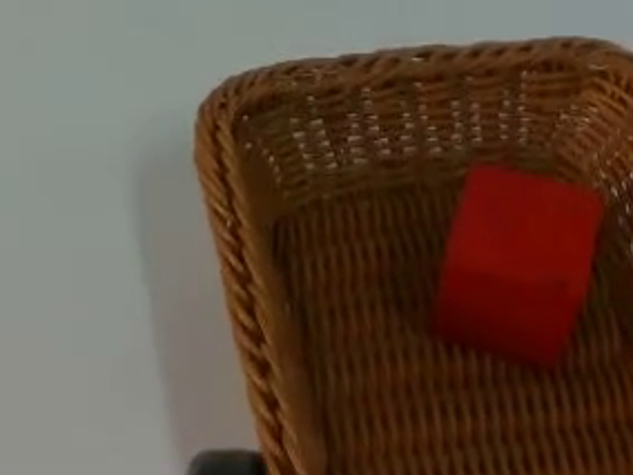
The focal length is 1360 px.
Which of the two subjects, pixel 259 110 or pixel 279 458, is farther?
pixel 259 110

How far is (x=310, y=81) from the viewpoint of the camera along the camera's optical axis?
1.765ft

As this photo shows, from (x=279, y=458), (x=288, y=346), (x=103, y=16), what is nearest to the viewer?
(x=279, y=458)

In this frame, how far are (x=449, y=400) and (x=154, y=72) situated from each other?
0.209 meters

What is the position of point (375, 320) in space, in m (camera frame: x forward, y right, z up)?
(0.538, 0.023, -0.032)

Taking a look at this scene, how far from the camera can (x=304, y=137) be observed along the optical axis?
21.71 inches

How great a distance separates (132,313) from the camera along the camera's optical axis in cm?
54.1

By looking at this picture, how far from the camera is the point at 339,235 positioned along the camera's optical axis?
560 millimetres

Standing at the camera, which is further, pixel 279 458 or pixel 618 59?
pixel 618 59

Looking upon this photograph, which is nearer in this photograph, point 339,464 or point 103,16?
point 339,464

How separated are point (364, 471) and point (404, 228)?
0.363 ft

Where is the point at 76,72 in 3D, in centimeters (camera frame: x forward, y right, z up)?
(61.5, -10.9, 7.5)

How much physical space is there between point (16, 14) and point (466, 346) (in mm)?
268

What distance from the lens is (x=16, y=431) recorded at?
50.8cm

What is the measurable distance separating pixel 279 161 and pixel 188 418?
0.361 feet

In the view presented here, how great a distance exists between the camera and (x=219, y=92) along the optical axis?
531 mm

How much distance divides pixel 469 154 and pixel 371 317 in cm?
8.8

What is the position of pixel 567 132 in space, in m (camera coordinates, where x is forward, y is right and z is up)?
(0.576, 0.104, 0.044)

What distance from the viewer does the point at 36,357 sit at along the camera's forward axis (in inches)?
20.73

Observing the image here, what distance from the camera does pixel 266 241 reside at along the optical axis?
0.539m

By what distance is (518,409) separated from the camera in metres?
0.520

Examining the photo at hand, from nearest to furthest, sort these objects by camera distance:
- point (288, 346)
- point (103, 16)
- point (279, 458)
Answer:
point (279, 458) → point (288, 346) → point (103, 16)

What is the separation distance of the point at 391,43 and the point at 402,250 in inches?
5.01
